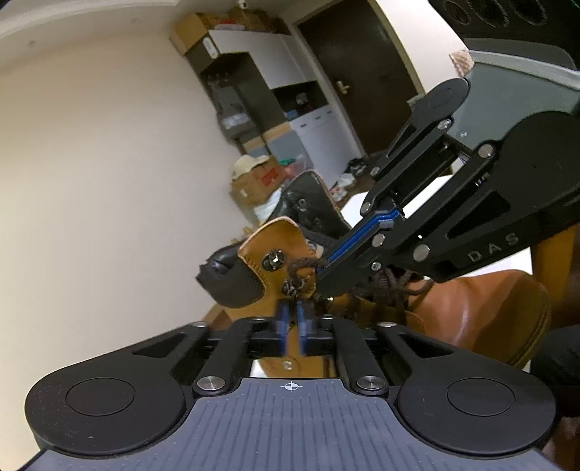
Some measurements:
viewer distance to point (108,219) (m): 1.44
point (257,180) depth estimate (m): 2.13
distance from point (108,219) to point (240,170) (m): 1.17
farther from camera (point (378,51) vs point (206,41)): point (378,51)
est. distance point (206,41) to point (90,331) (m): 2.32
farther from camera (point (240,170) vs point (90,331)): point (240,170)
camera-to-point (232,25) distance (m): 1.92
